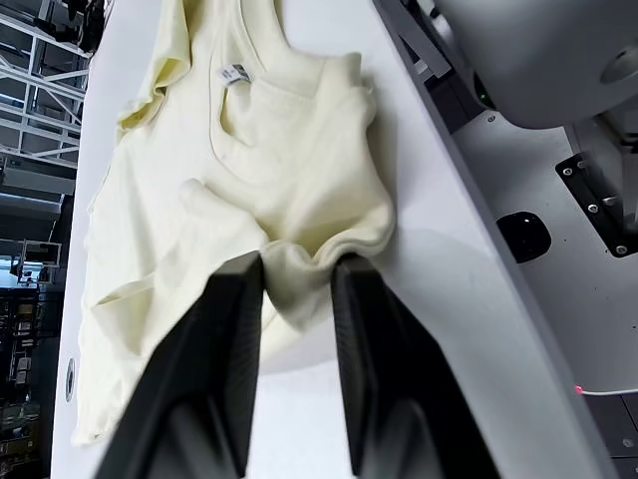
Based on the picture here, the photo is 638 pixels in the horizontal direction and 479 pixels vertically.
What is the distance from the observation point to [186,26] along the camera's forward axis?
268 mm

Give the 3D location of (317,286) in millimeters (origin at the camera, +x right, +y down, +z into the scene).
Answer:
(-1, 10, 92)

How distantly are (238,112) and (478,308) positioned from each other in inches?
6.56

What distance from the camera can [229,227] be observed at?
0.526 feet

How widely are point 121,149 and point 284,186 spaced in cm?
34.3

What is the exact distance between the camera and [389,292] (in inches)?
2.78

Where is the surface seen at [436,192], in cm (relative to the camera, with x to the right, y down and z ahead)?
(3.9, -2.1, 10.1)

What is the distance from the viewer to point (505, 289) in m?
0.087

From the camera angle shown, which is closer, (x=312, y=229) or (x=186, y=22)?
(x=312, y=229)

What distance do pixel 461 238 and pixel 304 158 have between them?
7.2 cm

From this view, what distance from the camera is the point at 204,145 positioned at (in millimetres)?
217

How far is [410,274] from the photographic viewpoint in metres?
0.104

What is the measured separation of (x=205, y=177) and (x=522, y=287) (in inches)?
7.49

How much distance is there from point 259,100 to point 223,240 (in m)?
0.079

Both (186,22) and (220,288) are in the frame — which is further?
(186,22)

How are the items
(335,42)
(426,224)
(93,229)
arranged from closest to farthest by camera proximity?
(426,224)
(335,42)
(93,229)

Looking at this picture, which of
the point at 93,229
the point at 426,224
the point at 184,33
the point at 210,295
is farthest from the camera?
the point at 93,229

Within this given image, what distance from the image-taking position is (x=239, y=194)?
168 mm

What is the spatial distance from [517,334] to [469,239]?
3.0 centimetres

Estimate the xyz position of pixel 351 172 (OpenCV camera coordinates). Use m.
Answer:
(0.011, -0.028, 0.103)

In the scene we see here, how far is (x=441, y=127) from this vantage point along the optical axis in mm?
106

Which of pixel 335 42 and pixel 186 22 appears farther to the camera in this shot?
pixel 186 22

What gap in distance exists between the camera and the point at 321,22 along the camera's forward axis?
0.509 feet
